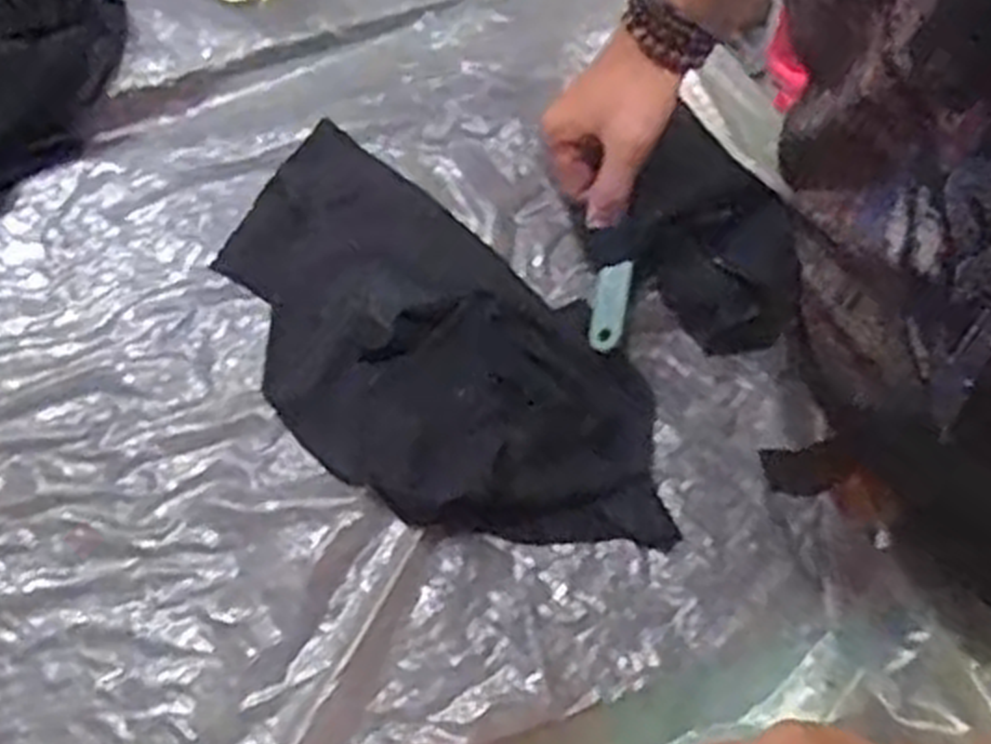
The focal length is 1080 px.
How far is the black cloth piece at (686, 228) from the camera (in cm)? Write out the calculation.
Endpoints: (635, 181), (786, 330)
True size ≈ 12.8 cm
Size in the image = √((786 - 635)² + (330 - 181)²) = 212 px
Distance = focal length × true size / size in the image = 1080 × 12.8 / 212 = 65.2 cm
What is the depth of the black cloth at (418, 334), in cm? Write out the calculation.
Endpoints: (236, 228), (670, 548)
True size ≈ 32.7 cm
Size in the image = √((670 - 236)² + (548 - 228)²) = 539 px
Distance = focal length × true size / size in the image = 1080 × 32.7 / 539 = 65.5 cm
